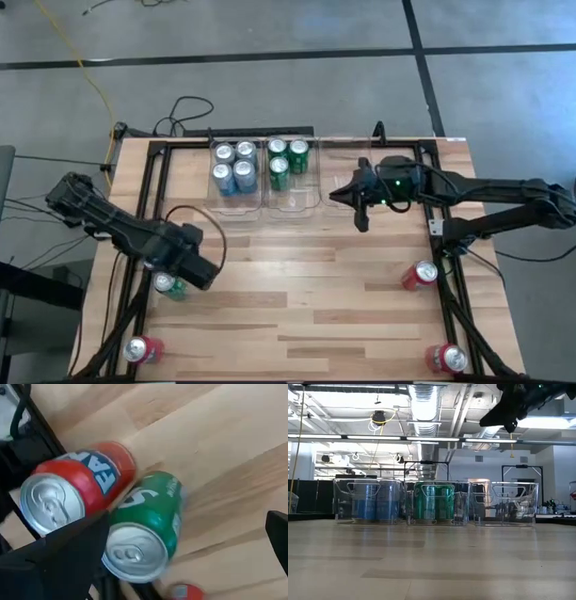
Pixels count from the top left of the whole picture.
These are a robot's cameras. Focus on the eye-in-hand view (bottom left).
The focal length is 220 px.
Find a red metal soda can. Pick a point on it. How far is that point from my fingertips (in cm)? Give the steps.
Where the fingertips would meet: at (188, 518), depth ≈ 11.0 cm
Red metal soda can: at (74, 487), depth ≈ 16.2 cm
Forward = object depth - fingertip depth = 16.2 - 11.0 = 5.2 cm
Right of the fingertips ≈ -7.9 cm
Down from the fingertips ≈ -1.4 cm
Distance = sqrt(forward^2 + right^2 + down^2) = sqrt(5.2^2 + (-7.9)^2 + (-1.4)^2) = 9.6 cm
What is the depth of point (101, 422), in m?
0.265
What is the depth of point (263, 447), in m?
0.241
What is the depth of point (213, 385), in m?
0.229
